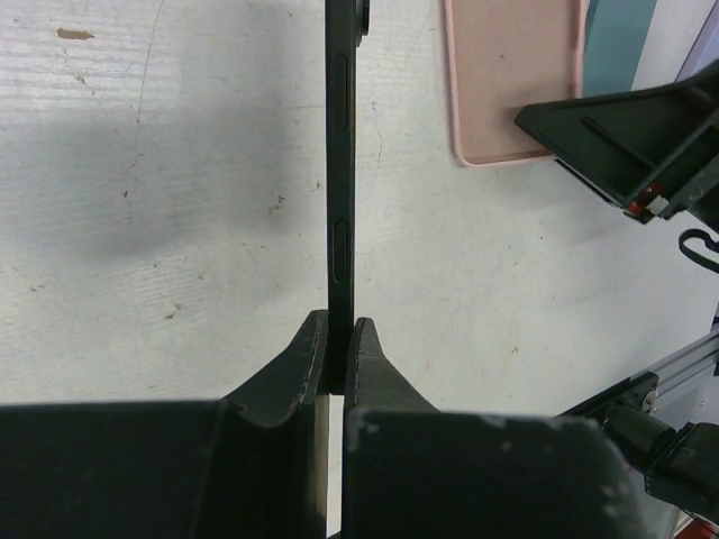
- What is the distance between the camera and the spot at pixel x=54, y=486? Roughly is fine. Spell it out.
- Three centimetres
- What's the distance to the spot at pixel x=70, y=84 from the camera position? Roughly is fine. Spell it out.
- Eighteen centimetres
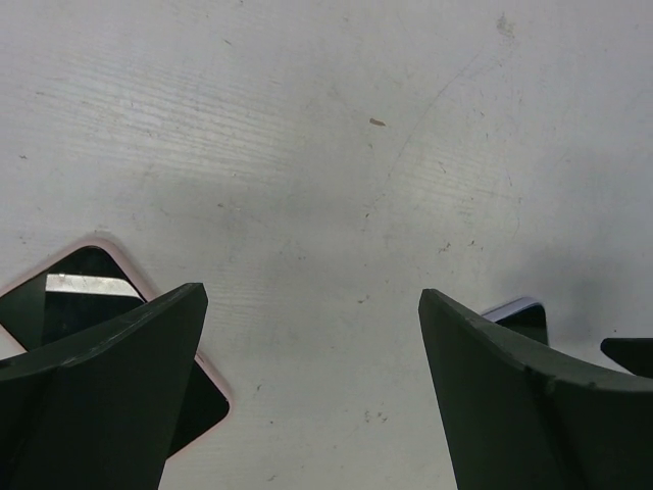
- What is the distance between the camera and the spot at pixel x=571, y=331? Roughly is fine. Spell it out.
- Thirty-nine centimetres
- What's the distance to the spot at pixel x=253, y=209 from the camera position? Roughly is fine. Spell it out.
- Twenty-seven centimetres
